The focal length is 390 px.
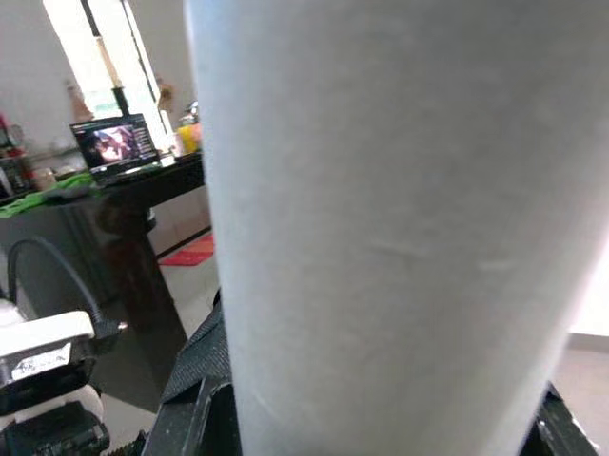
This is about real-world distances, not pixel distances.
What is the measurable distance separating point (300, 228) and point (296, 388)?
22mm

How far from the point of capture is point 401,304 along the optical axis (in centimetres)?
4.0

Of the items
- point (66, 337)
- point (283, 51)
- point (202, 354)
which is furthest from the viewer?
point (66, 337)

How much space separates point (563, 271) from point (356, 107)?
0.027 metres

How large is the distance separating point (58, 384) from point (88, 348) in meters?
0.021

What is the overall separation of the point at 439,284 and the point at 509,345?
13 millimetres

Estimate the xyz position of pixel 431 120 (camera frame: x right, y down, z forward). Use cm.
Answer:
(1.1, -0.9, 3.2)

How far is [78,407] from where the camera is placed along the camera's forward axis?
0.212 metres

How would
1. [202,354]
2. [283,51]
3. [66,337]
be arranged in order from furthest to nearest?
[66,337], [202,354], [283,51]

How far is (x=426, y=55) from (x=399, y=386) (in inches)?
1.39

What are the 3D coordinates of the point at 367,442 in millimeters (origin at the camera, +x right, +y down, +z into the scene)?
(9, 29, 52)

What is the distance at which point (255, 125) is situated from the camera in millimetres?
35

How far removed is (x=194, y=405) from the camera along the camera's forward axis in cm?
6.2

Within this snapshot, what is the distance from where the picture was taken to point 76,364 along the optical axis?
0.197 metres

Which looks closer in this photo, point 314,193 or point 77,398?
point 314,193

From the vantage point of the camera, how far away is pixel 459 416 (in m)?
0.048

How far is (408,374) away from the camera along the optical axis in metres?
0.044

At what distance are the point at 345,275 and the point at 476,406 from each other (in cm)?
2.5

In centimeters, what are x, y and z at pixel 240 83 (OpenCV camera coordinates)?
(-0.6, -1.3, 3.5)

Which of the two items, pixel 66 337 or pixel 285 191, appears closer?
pixel 285 191

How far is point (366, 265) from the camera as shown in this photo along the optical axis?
3.9 cm

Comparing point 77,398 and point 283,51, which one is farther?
point 77,398

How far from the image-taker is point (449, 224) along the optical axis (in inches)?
1.40
